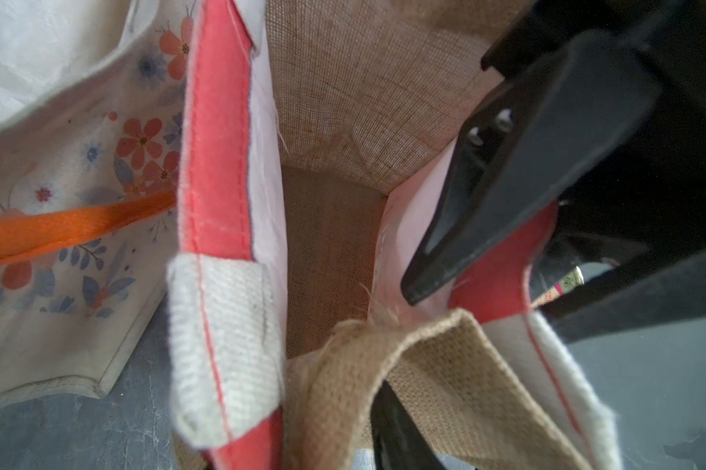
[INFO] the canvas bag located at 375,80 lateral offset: Right: 3.5 cm.
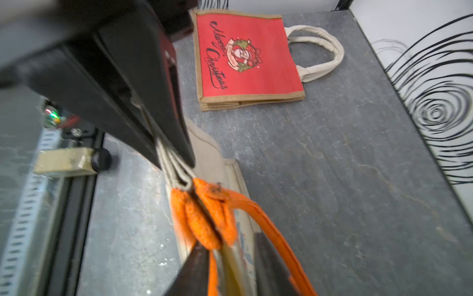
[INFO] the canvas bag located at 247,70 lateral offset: Right: 3.3 cm.
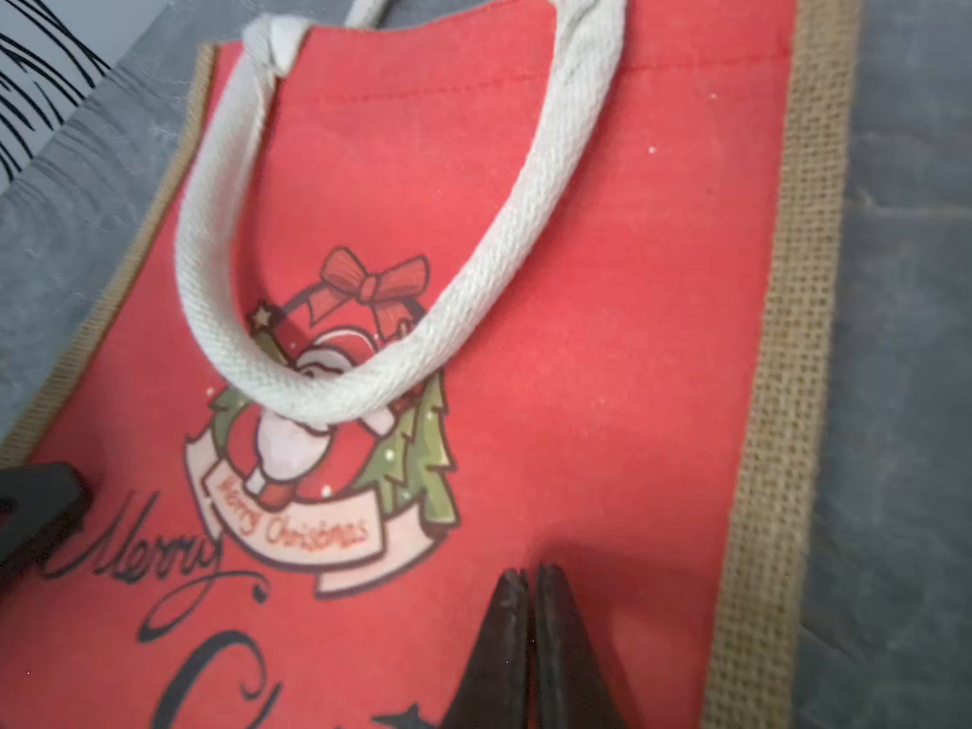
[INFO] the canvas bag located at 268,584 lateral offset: Left: 7.4 cm.
